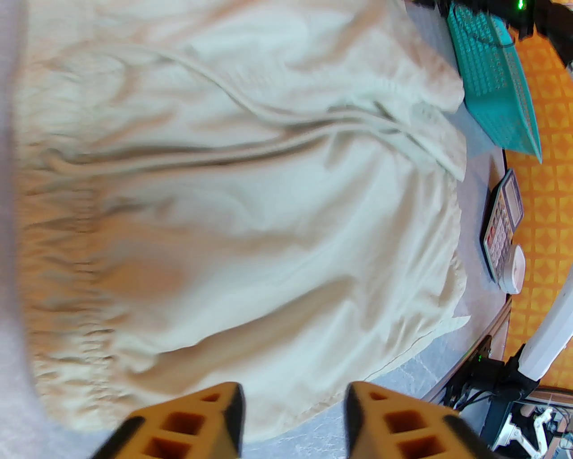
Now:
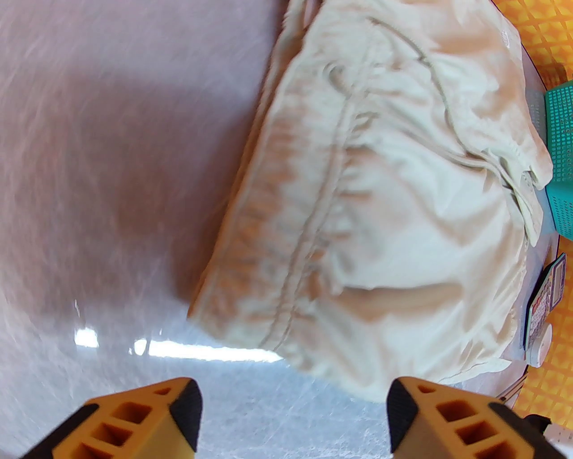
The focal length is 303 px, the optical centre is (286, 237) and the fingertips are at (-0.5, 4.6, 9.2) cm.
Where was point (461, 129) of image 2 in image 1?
[272, 103]
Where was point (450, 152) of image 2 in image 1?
[250, 147]
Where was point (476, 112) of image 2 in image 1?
[298, 67]
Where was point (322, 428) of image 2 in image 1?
out of view
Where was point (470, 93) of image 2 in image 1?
[283, 48]
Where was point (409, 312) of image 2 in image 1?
[256, 352]
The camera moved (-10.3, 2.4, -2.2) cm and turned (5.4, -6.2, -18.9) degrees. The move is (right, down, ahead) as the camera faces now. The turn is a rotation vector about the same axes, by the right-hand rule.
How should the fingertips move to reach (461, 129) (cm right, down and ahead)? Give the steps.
Match in image 1: (272, 103)
Lens distortion: too large to triangulate
Estimated depth ≈ 19.1 cm
Right of the camera ≈ 13.6 cm
Down from the camera ≈ -8.4 cm
Offset = (right, down, depth) - fingertips = (13.6, -8.4, 19.1) - (-0.5, 4.6, 9.2) = (14.1, -13.0, 9.9) cm
Between the fingers? no
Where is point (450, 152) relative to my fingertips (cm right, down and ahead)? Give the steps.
Match in image 1: (250, 147)
Lens distortion: too large to triangulate
Estimated depth ≈ 18.6 cm
Right of the camera ≈ 11.8 cm
Down from the camera ≈ -6.2 cm
Offset = (right, down, depth) - fingertips = (11.8, -6.2, 18.6) - (-0.5, 4.6, 9.2) = (12.3, -10.8, 9.4) cm
Between the fingers? no
